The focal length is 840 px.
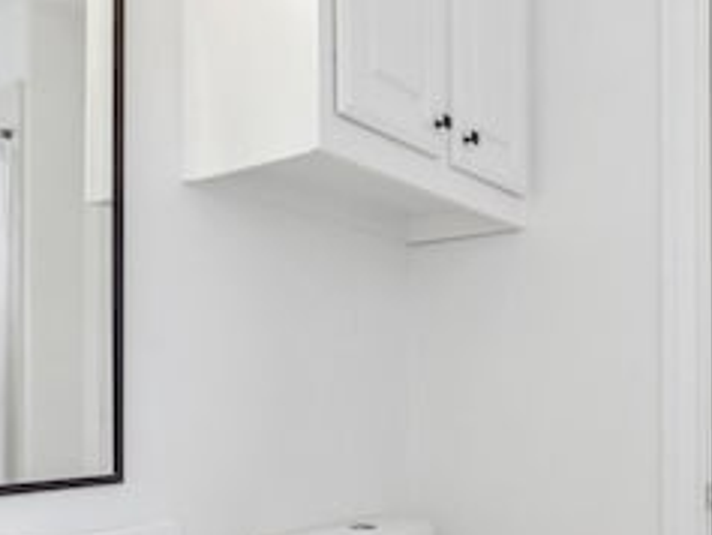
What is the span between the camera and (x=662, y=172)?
5.79 feet

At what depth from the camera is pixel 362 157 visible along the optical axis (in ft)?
4.59

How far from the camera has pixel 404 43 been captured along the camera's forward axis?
1.50 m

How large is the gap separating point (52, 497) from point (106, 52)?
689 mm

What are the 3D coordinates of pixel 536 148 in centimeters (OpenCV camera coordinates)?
(40, -25, 194)

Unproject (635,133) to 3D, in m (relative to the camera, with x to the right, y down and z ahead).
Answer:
(0.58, -0.26, 1.82)

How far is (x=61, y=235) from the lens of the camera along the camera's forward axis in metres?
1.25

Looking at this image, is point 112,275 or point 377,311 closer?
point 112,275

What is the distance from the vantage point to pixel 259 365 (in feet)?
5.20

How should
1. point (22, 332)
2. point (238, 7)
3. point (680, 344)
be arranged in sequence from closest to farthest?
point (22, 332) → point (238, 7) → point (680, 344)

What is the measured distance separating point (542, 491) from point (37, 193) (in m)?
1.21

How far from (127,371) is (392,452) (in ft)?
2.67

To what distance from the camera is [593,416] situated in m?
1.78

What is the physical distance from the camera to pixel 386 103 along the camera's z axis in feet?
4.76

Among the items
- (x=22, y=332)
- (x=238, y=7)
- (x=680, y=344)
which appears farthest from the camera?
(x=680, y=344)

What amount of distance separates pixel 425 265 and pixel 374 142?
666mm

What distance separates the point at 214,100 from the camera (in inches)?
56.7

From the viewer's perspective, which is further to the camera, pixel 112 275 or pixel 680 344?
pixel 680 344

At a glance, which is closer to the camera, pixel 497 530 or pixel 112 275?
pixel 112 275

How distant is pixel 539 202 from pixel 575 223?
3.9 inches

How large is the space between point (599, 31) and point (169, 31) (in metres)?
0.93

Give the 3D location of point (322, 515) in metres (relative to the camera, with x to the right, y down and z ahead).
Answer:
(-0.07, 0.52, 1.69)

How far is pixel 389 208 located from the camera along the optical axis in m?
1.86
